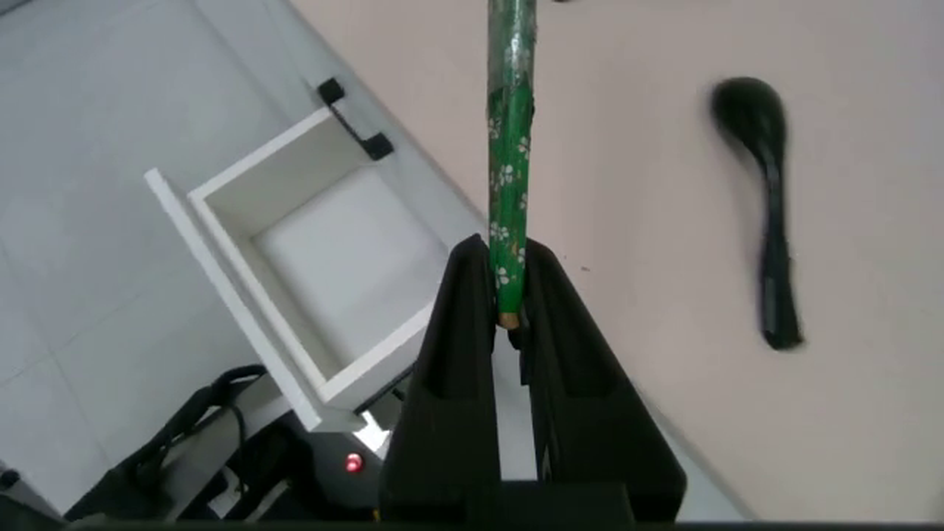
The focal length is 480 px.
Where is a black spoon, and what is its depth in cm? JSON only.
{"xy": [745, 101], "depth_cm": 28.1}
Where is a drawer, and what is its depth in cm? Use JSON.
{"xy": [322, 229], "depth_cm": 73.4}
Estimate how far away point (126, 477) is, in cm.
72.8
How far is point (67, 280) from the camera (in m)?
1.156
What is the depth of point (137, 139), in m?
1.250
